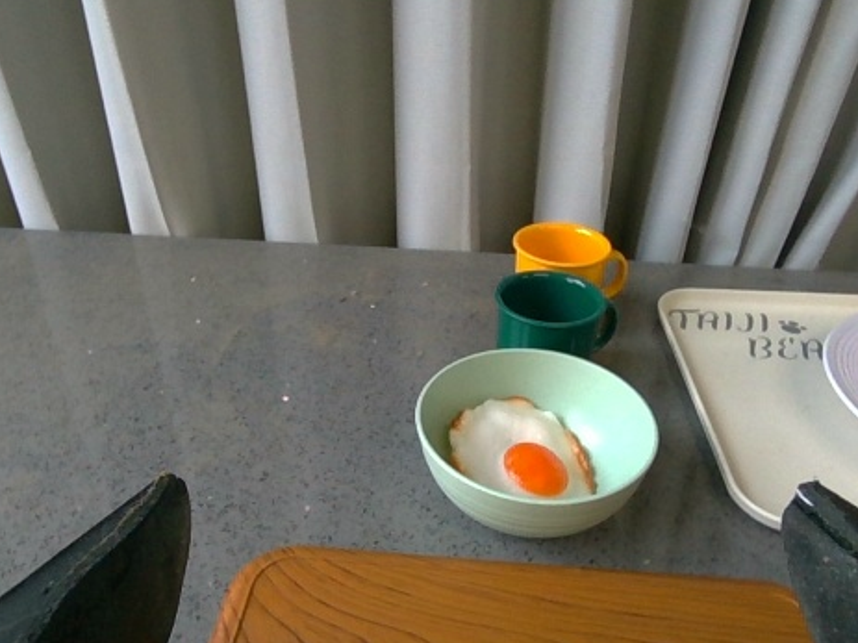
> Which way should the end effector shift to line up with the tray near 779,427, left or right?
right
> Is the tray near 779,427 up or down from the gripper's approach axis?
down
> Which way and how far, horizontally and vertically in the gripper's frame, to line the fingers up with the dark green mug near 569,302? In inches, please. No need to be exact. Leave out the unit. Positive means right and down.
[+4, +7]
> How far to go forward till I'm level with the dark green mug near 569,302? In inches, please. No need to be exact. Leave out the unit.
15
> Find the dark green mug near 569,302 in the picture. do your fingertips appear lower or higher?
lower
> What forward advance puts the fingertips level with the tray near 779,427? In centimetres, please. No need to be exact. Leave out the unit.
32
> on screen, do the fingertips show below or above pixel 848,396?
below
